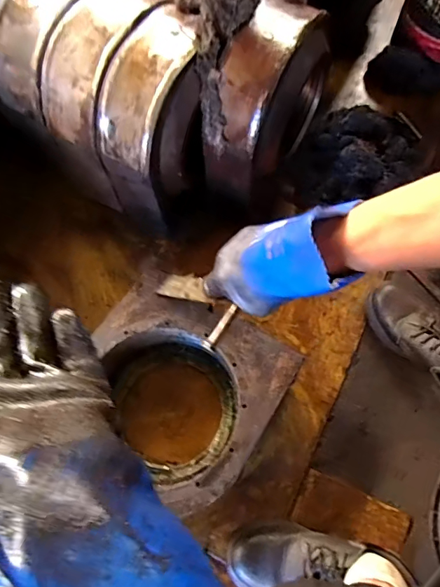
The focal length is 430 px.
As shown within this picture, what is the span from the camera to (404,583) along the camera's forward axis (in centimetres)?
51.9

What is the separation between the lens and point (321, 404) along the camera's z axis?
0.722 metres

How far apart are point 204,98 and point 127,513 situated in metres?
0.581

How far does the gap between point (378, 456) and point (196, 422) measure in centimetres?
31.1

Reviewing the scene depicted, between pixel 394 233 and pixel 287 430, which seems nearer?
pixel 394 233

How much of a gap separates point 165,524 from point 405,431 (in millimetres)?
617

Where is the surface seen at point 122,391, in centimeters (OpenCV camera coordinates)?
(-15.8, 16.5, 72.8)

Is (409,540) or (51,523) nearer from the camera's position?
(51,523)

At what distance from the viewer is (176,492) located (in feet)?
1.879

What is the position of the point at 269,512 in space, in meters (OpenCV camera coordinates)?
(0.079, 0.345, 0.660)

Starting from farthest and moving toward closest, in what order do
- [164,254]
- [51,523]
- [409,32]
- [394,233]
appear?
[409,32] > [164,254] > [394,233] > [51,523]

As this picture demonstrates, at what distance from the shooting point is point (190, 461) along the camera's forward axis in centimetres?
68.8

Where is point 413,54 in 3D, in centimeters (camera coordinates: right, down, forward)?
(44.2, -53.8, 96.2)

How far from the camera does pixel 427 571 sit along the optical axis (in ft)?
2.018

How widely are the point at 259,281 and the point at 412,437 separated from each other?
1.529 ft

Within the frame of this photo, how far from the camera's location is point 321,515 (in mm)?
654

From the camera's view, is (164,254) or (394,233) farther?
(164,254)

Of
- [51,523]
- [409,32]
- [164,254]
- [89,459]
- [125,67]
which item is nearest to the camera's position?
[51,523]

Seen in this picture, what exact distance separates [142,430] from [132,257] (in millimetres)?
320

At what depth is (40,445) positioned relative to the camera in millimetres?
205

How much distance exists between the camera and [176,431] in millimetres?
725

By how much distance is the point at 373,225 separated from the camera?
0.366 meters

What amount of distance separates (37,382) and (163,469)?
47.3cm
